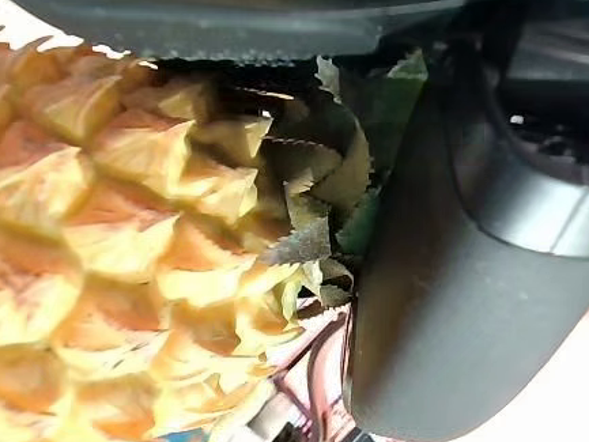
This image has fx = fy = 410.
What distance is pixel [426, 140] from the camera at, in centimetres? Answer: 5.9 cm
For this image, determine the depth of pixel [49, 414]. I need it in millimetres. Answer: 85 mm
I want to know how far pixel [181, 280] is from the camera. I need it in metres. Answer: 0.081 m
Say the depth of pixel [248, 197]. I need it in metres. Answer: 0.082 m
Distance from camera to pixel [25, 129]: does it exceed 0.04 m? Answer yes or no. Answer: Yes
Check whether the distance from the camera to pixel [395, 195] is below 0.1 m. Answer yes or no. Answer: Yes
